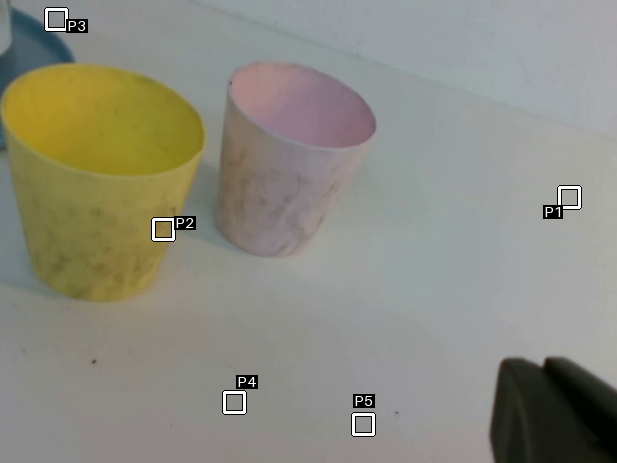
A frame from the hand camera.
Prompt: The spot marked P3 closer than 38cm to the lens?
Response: no

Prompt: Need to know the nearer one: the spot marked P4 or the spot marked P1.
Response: the spot marked P4

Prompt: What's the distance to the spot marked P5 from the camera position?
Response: about 31.7cm

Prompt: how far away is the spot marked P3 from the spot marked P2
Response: about 34.5cm

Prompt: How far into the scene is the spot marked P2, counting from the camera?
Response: about 29.3cm

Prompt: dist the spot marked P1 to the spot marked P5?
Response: about 37.2cm

